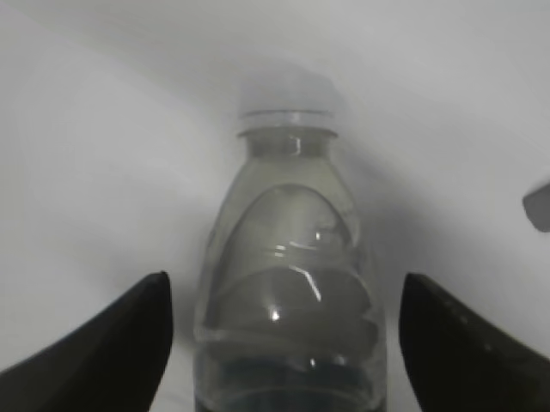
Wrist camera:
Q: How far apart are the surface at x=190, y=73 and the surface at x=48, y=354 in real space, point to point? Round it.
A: 11 centimeters
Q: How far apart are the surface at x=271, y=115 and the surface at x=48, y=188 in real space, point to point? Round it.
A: 9 centimeters
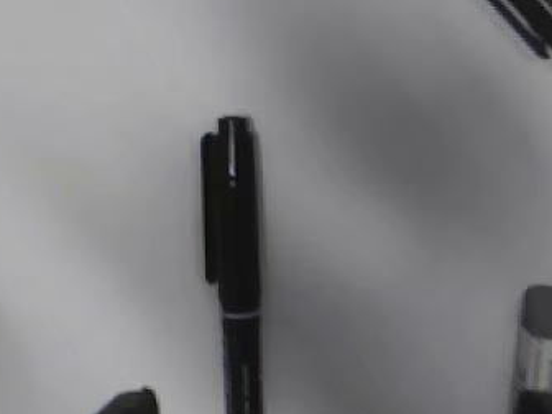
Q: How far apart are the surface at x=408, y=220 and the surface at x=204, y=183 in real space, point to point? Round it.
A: 5 centimeters
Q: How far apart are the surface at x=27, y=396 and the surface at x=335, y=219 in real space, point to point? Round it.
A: 10 centimeters
